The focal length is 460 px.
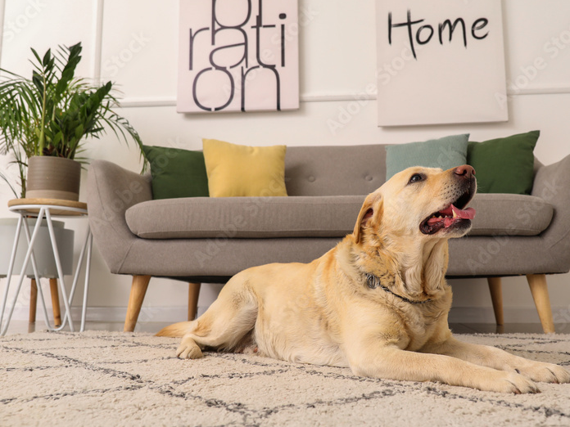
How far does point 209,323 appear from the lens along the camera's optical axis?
161 cm

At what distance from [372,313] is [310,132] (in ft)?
8.21

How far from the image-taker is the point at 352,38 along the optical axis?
3574 millimetres

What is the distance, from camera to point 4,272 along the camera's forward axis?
2.91 metres

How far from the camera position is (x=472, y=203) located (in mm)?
2107

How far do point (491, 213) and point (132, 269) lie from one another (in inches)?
71.0

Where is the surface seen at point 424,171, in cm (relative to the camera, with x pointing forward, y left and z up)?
(136, -43, 13)

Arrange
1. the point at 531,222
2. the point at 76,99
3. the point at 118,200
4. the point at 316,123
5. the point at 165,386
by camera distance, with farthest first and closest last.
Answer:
the point at 316,123 → the point at 76,99 → the point at 118,200 → the point at 531,222 → the point at 165,386

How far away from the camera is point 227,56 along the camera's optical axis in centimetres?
363

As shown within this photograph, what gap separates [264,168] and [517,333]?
5.66 ft

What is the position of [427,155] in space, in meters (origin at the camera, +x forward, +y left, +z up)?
(2.76, -0.88, 0.36)

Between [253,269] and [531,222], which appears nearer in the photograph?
[253,269]

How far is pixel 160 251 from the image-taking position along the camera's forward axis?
2.35m

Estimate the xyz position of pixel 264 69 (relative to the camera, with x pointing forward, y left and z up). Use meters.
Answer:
(3.59, 0.15, 1.12)

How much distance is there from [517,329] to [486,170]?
94 centimetres

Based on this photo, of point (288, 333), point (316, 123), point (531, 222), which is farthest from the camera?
point (316, 123)

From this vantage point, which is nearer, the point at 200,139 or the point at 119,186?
the point at 119,186

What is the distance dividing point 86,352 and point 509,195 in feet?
6.35

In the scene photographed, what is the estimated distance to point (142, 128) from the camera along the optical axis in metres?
3.71

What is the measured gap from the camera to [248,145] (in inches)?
141

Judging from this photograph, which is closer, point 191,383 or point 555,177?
point 191,383

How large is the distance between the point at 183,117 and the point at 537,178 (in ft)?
8.51

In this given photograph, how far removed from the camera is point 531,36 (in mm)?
3353
